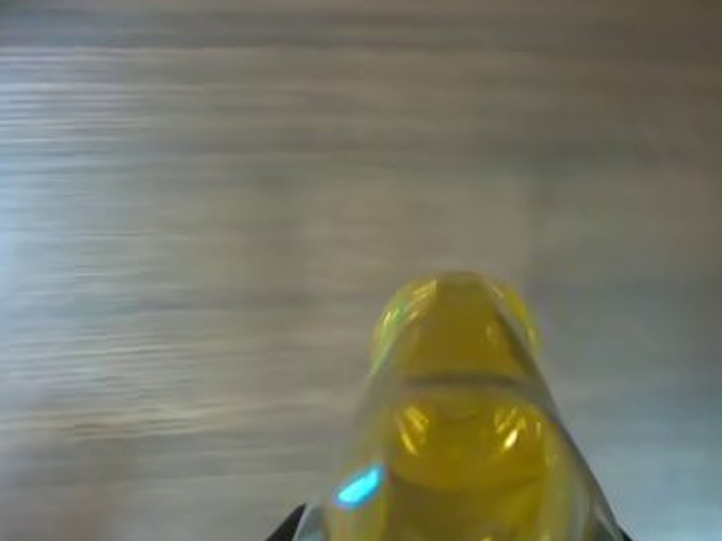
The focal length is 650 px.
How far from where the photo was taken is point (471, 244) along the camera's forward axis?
10.69 inches

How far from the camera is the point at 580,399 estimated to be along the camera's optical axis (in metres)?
0.281

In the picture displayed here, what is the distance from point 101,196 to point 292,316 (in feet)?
0.280

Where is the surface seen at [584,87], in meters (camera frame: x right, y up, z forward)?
(0.093, 0.076, 0.265)

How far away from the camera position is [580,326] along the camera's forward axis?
277 millimetres

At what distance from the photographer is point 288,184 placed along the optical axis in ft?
0.878

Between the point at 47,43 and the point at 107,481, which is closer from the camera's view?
the point at 47,43

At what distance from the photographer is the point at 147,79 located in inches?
10.32

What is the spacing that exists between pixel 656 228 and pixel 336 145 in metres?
0.142

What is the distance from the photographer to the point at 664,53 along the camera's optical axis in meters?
0.263

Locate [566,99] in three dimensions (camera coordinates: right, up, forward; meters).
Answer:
(0.086, 0.071, 0.265)

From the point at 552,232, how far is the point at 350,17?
118 millimetres

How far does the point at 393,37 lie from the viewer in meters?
0.261

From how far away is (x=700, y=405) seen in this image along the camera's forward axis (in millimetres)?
282

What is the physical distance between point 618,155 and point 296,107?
135 mm

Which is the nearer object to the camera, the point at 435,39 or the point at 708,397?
the point at 435,39

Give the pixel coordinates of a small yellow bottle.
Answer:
[459, 393]
